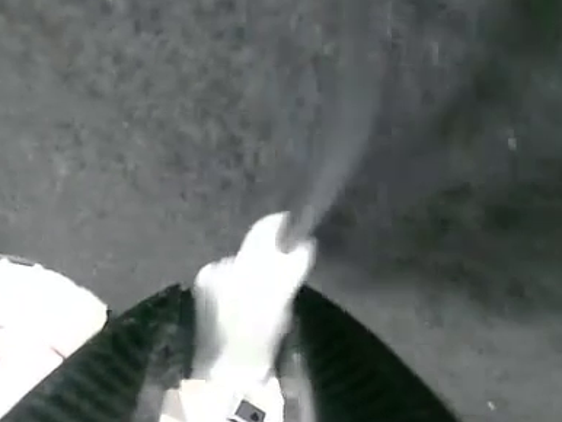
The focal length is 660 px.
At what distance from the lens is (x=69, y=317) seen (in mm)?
198

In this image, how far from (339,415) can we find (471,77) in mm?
50

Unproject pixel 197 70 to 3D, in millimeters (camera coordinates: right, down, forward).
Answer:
(-13, -21, 99)

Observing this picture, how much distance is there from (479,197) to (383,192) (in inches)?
0.59

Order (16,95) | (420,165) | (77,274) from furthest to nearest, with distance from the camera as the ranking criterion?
1. (77,274)
2. (16,95)
3. (420,165)

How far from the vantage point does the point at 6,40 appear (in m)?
0.109

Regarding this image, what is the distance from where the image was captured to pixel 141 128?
116 mm

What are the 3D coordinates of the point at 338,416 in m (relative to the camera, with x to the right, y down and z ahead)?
(0.008, 0.030, 0.096)

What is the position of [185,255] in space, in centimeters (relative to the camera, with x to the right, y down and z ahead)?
(-2.2, 1.0, 15.3)

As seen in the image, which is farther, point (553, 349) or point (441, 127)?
point (553, 349)

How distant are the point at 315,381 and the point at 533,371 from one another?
0.196ft

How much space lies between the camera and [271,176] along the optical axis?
115 millimetres

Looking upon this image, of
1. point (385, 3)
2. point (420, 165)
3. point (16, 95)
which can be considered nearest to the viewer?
point (385, 3)

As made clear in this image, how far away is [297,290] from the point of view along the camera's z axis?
12.8 cm

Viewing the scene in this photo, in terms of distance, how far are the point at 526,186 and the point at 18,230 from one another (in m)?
0.134

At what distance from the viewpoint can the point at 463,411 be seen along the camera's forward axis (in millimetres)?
170

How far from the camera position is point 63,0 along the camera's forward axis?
0.097m

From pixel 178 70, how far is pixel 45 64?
27 mm

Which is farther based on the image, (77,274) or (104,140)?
(77,274)

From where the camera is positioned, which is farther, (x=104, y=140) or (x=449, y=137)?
(x=104, y=140)

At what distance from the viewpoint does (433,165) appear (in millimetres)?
99

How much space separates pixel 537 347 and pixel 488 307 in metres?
0.015

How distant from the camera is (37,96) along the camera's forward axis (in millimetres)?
120
